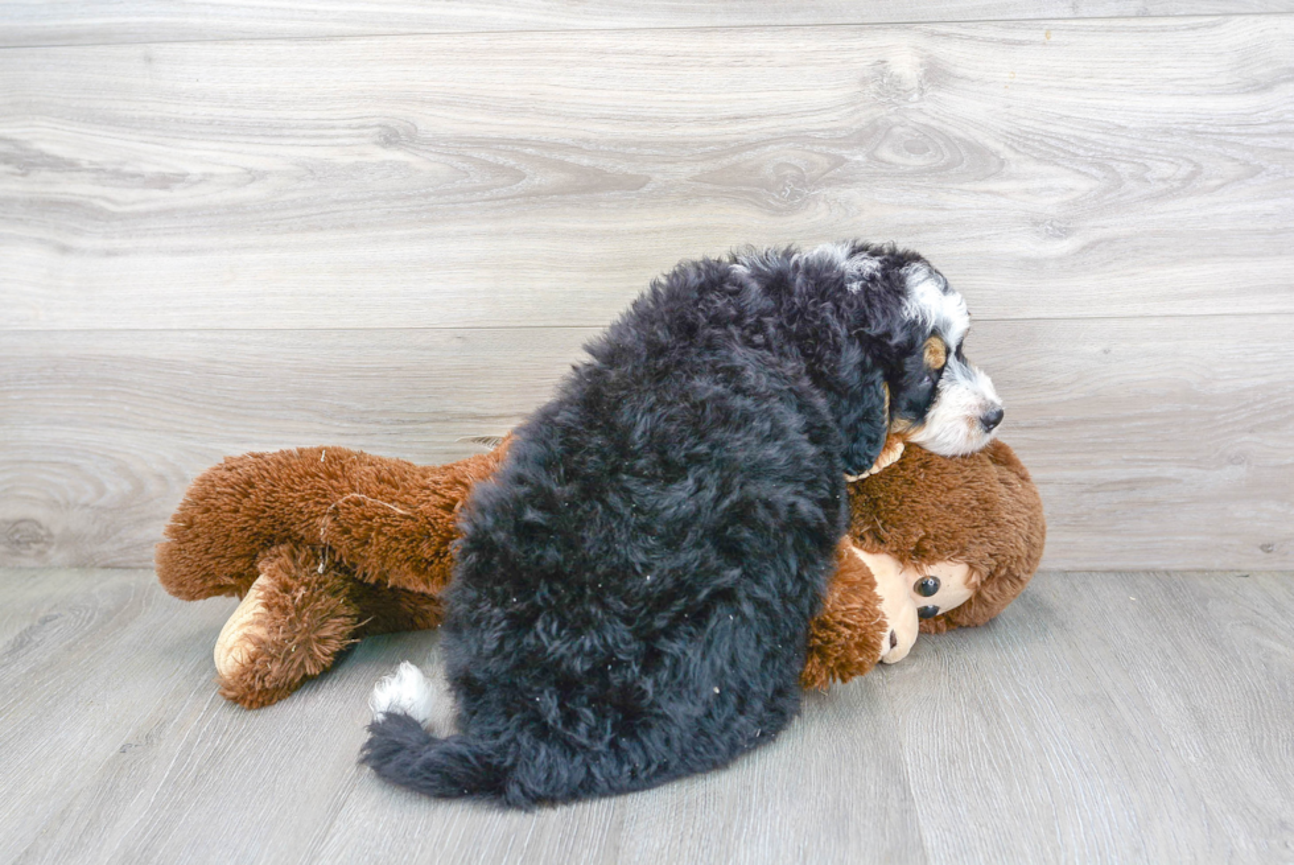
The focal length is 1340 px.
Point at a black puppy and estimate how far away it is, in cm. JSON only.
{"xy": [680, 523], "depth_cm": 72.4}
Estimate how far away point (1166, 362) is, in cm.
93.7
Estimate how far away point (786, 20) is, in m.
0.90
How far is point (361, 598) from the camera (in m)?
0.89
